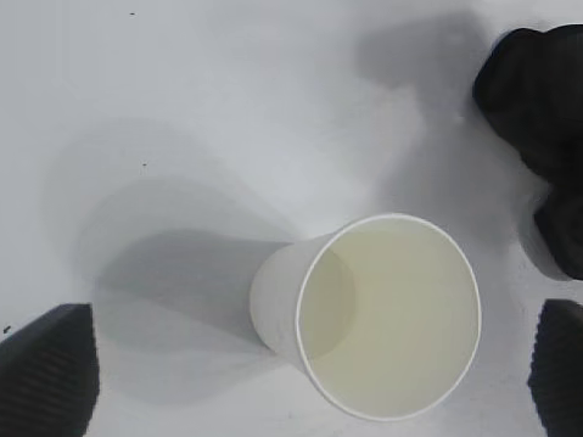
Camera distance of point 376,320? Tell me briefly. Roughly 27.6cm from the viewpoint.
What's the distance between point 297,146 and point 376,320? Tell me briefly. 8.5cm
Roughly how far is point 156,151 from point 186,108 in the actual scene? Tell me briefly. They're about 2.2cm apart.
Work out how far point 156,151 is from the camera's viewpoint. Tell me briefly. Depth: 25.7cm.
